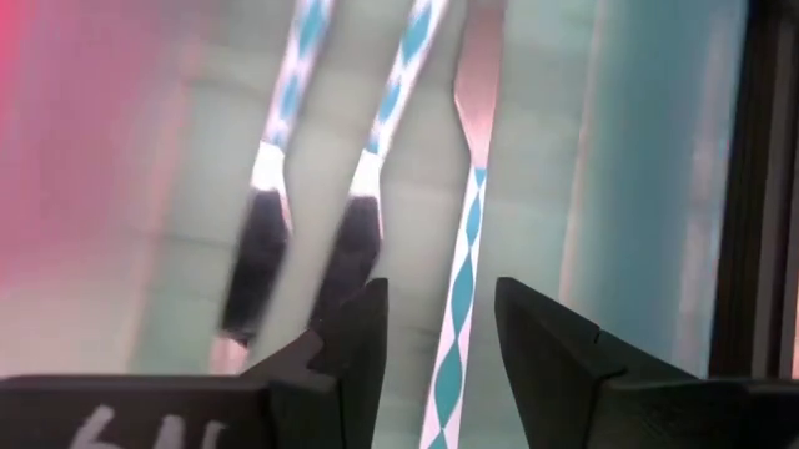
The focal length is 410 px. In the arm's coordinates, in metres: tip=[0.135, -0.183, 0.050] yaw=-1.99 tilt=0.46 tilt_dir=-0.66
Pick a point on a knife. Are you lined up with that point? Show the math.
Knife: pixel (358, 235)
Going straight down, the gripper lands at: (415, 284)
Error right in the image ≈ -0.023 m
Error up in the image ≈ 0.019 m
Image right, in the arm's axes = (cos(yaw), sin(yaw)) = (cos(-1.99), sin(-1.99)) = (-0.407, -0.913)
Image up, in the arm's axes = (-sin(yaw), cos(yaw)) = (0.913, -0.407)
Move = error right × image right + error up × image up = -0.023 × (-0.407, -0.913) + 0.019 × (0.913, -0.407) = (0.027, 0.013) m
New position = tip + move = (0.135, -0.183) + (0.027, 0.013) = (0.162, -0.170) m
Distance to move = √(0.027² + 0.013²) = 0.030 m
Lined up (within 0.02 m)? 0.030 ≥ 0.02, so no
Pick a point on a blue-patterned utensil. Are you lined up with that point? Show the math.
Blue-patterned utensil: pixel (481, 50)
Going straight down, the gripper lands at: (415, 284)
Error right in the image ≈ 0.028 m
Error up in the image ≈ 0.098 m
Image right, in the arm's axes = (cos(yaw), sin(yaw)) = (cos(-1.99), sin(-1.99)) = (-0.407, -0.913)
Image up, in the arm's axes = (-sin(yaw), cos(yaw)) = (0.913, -0.407)
Move = error right × image right + error up × image up = 0.028 × (-0.407, -0.913) + 0.098 × (0.913, -0.407) = (0.078, -0.065) m
New position = tip + move = (0.135, -0.183) + (0.078, -0.065) = (0.213, -0.248) m
Distance to move = √(0.078² + (-0.065)²) = 0.102 m
Lined up (within 0.02 m)? 0.102 ≥ 0.02, so no
